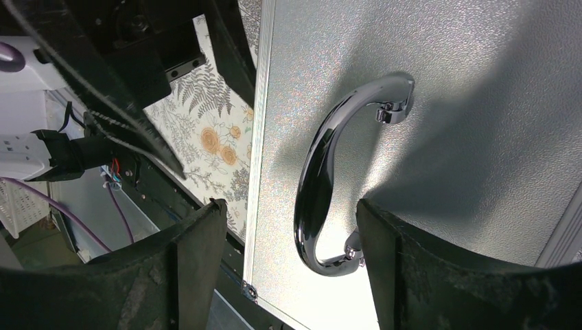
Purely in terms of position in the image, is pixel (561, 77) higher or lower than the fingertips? Higher.
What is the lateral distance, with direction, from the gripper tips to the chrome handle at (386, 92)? Right: 3.8 cm.
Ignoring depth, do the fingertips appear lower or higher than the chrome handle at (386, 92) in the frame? Lower.
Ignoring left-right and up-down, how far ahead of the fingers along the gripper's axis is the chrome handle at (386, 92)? Approx. 1.6 cm.
